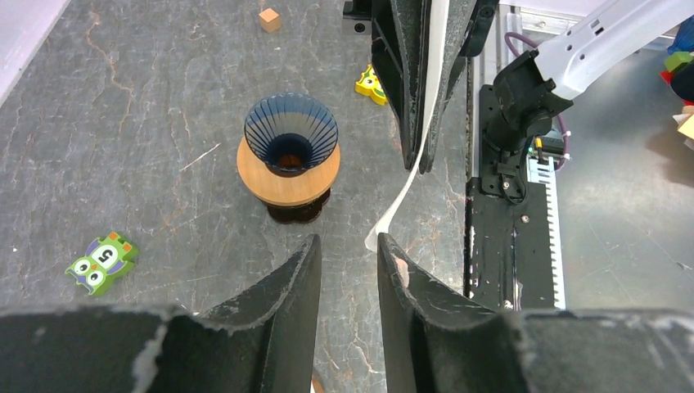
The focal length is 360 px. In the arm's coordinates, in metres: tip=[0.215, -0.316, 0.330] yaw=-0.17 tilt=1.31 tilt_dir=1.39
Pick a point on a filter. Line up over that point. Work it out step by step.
Filter: pixel (290, 127)
Spot straight below the gripper: (344, 318)
Error right in the picture: about -0.063 m
Error up in the picture: about 0.201 m
Picture right, in the arm's axes = (cos(yaw), sin(yaw)) = (cos(-0.17), sin(-0.17)) = (0.986, -0.169)
Picture up, in the arm's axes = (-sin(yaw), cos(yaw)) = (0.169, 0.986)
Move = error right * picture right + error up * picture up = -0.063 * (0.986, -0.169) + 0.201 * (0.169, 0.986) = (-0.028, 0.209) m
Goal = tip + move = (0.215, -0.316) + (-0.028, 0.209) = (0.187, -0.107) m
Length of the move = sqrt((-0.028)^2 + 0.209^2) = 0.211 m
Lined up to begin with (within 0.02 m)? 0.211 >= 0.02, so no
